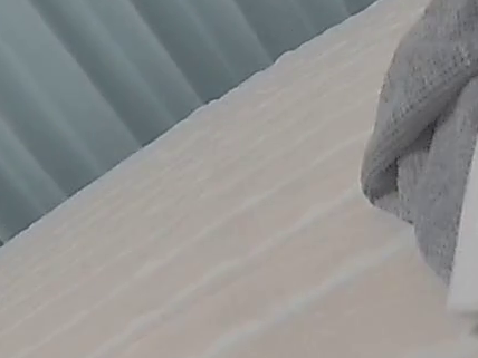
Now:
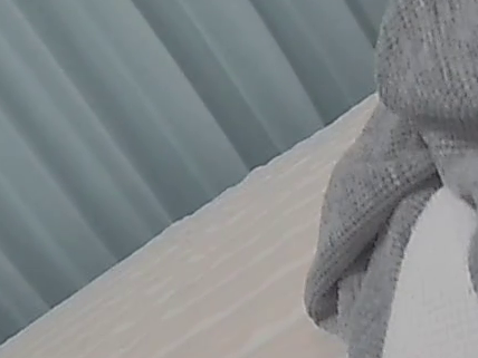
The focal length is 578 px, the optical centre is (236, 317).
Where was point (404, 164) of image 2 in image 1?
[475, 44]
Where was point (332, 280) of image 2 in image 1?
[391, 158]
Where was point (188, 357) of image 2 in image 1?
[235, 234]
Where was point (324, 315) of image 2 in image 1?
[381, 192]
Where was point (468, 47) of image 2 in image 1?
out of view
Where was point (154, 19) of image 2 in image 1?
out of view
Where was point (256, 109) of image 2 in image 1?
out of view
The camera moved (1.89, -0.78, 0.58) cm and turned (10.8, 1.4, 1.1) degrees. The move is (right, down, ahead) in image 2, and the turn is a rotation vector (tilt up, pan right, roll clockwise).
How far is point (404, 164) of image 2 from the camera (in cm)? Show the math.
In image 1: (475, 44)
Lens distortion: too large to triangulate
Depth by eye ≈ 19.5 cm
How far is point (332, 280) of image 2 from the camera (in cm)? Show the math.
In image 1: (391, 158)
Lens distortion: too large to triangulate
Depth by eye ≈ 24.1 cm
